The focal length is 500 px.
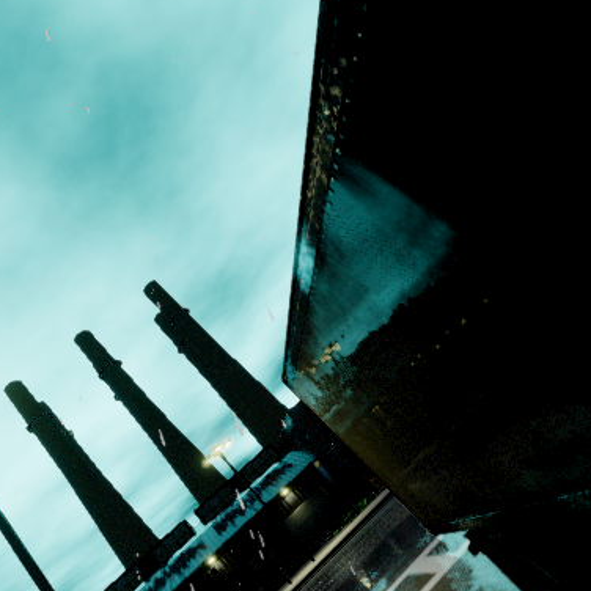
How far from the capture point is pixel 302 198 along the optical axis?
152 inches

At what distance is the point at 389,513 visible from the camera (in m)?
23.9

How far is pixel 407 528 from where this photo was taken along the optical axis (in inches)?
636

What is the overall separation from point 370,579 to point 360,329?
492 inches

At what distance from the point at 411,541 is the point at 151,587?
36.1 meters

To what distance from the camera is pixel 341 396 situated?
579 cm

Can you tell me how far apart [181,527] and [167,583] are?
29.2ft

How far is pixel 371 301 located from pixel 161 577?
46506mm

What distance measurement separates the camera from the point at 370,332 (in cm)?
432

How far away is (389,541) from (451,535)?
664cm

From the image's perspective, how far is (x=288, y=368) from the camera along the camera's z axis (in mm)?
6798

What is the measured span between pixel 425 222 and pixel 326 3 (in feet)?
3.95

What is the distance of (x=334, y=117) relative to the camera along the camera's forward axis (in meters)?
3.06

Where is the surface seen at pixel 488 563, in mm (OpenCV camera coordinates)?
(3058, 4295, 7868)

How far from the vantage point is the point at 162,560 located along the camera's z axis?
45.8 metres

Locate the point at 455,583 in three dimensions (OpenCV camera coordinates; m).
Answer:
(2.68, 4.87, 8.19)

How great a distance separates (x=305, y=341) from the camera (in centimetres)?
558

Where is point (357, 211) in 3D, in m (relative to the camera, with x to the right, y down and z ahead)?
(0.39, -0.52, 3.45)
